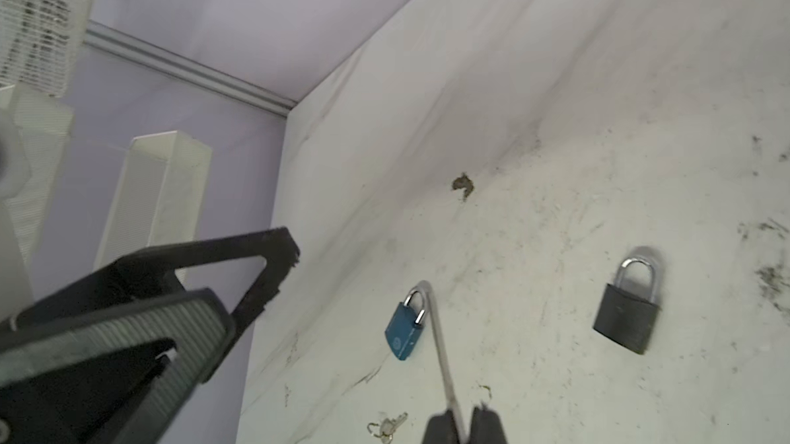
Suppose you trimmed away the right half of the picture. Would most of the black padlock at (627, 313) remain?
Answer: no
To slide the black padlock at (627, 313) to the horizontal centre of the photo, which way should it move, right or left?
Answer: left
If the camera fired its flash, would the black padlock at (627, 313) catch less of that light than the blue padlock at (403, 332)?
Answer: no
